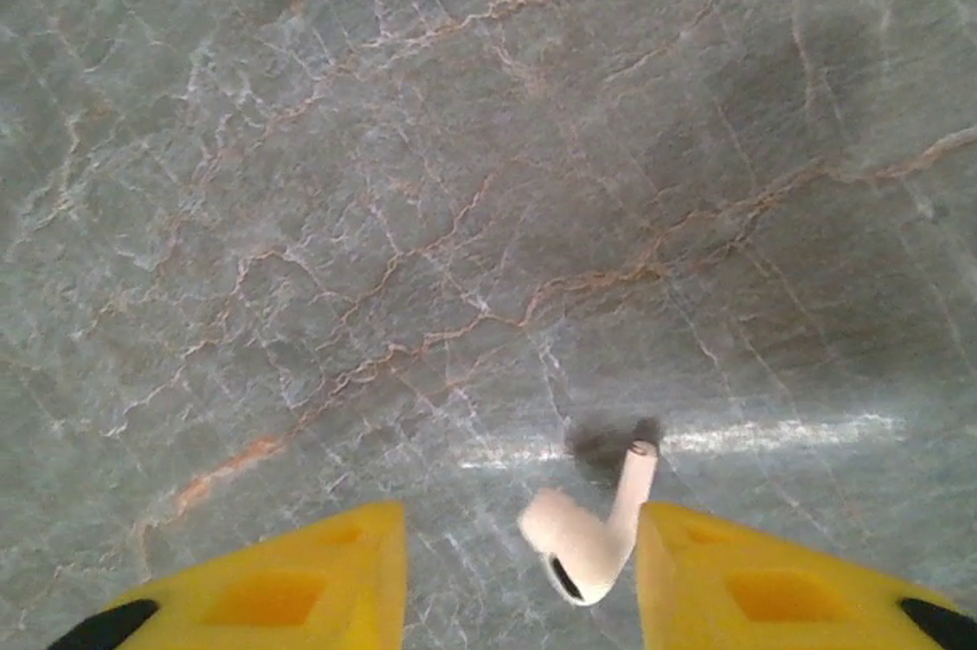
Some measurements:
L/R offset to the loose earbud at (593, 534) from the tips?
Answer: Right: 1.4 centimetres.
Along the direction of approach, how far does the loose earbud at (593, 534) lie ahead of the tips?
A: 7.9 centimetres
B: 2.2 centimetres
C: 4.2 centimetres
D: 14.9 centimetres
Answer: B
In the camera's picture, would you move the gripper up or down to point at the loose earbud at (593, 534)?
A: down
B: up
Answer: A
